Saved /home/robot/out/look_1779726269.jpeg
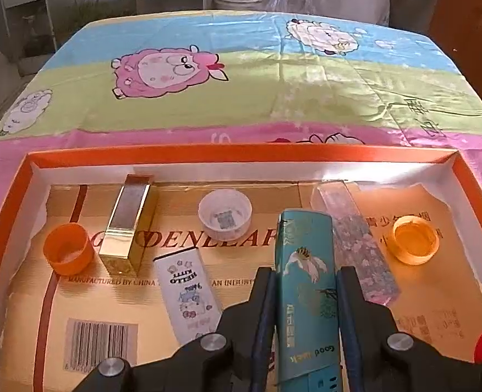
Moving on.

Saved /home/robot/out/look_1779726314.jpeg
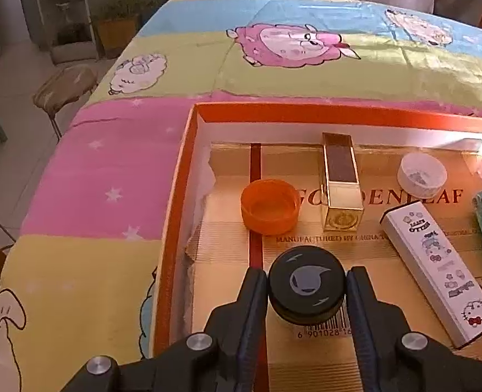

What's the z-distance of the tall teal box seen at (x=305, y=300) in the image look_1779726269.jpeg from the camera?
Roughly 114 mm.
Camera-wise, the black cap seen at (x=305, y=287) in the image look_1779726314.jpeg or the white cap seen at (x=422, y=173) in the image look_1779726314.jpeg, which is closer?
The black cap.
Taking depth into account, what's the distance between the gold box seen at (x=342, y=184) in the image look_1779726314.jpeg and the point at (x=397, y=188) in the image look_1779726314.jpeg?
Around 47 mm, point to point.
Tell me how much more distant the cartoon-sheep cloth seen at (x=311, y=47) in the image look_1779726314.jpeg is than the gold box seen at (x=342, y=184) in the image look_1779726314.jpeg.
142 mm behind.
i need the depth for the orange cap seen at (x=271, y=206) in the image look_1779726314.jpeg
171 mm or so.
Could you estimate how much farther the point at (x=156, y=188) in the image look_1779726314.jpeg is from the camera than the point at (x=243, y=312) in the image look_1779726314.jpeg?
101 mm more distance.
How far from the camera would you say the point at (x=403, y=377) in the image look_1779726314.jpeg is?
65 mm from the camera.
